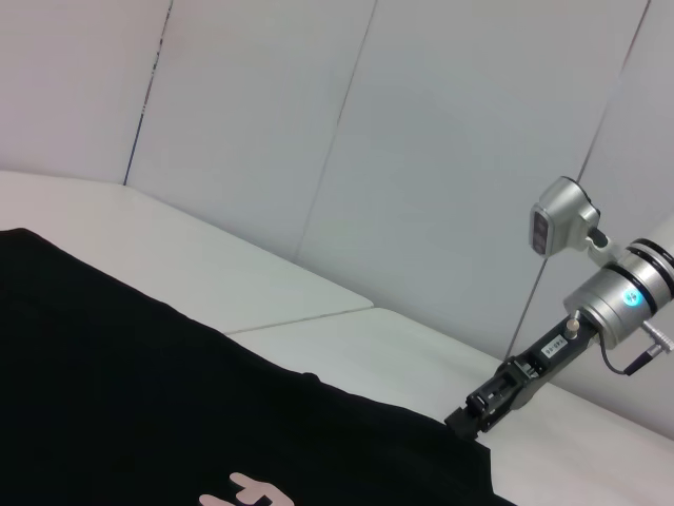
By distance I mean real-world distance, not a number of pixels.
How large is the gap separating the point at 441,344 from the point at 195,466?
0.529 meters

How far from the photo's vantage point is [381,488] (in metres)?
0.443

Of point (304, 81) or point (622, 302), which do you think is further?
point (304, 81)

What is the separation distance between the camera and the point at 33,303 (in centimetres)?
54.8

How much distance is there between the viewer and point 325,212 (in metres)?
1.018

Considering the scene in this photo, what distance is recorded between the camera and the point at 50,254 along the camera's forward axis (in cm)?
67.0

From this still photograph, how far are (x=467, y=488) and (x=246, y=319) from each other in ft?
1.024

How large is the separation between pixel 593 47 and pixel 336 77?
36.7 cm

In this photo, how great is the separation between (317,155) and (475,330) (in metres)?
0.365

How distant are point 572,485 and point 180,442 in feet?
1.145

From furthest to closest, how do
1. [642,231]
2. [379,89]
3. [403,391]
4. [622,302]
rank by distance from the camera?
[379,89], [642,231], [403,391], [622,302]

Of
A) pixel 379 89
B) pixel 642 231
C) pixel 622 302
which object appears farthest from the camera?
pixel 379 89

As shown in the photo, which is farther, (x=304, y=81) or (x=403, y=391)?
(x=304, y=81)

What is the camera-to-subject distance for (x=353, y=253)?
3.280 ft

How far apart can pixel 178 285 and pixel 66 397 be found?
0.315m

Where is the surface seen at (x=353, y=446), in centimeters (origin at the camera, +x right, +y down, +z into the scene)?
(1.8, 14.2, 48.3)

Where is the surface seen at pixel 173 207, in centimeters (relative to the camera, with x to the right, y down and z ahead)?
(-27.5, -8.8, 113.2)

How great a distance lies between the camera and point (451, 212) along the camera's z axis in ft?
3.044

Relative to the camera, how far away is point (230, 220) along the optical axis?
109.4cm

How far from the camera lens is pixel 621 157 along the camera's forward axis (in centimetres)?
82.8

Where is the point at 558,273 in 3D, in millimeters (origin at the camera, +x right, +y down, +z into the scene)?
(307, 22, 866)

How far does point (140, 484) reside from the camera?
366 millimetres
